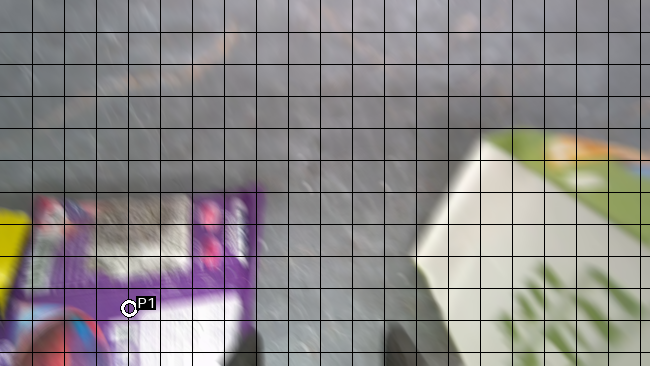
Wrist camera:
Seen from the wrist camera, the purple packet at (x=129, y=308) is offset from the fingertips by 11.6 centimetres left.
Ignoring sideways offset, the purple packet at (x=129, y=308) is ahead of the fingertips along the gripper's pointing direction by 6.8 centimetres.
